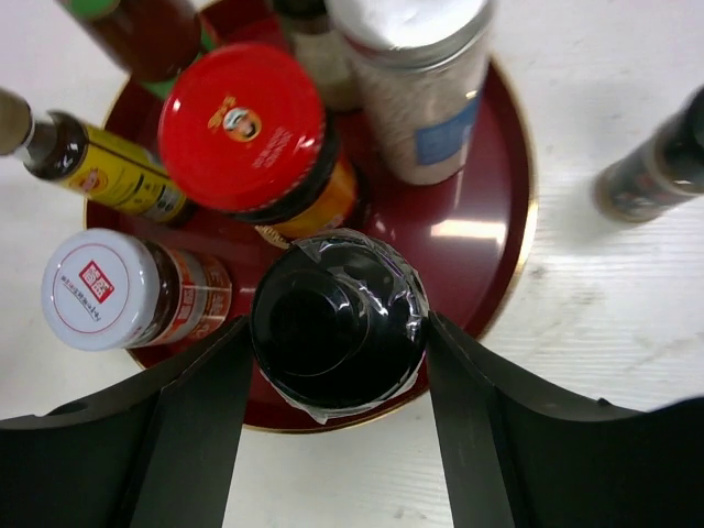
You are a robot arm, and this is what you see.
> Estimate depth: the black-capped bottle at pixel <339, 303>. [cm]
Roughly 12.0 centimeters from the viewpoint.
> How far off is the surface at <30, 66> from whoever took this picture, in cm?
36.1 centimeters, roughly.
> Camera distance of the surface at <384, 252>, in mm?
About 138 millimeters.
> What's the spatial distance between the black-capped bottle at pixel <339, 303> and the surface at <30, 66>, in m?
It's about 0.403 meters.
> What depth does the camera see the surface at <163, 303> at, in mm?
Approximately 224 millimeters.
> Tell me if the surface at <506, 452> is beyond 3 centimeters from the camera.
yep
